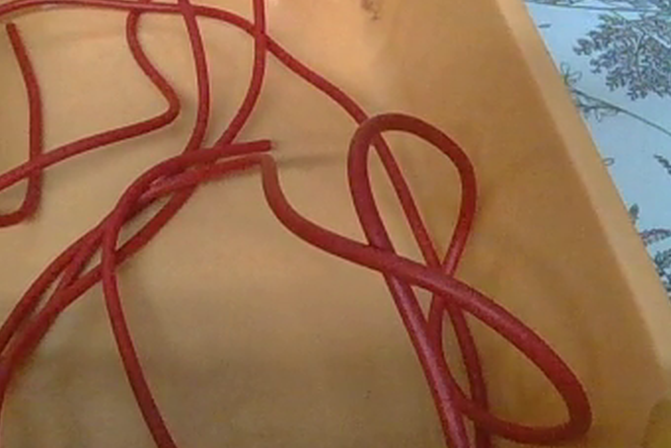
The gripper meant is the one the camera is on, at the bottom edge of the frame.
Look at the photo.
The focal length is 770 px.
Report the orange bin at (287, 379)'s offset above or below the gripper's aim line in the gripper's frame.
Down by 0.05 m
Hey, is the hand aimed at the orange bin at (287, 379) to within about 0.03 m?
No
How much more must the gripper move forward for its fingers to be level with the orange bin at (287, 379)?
0.06 m
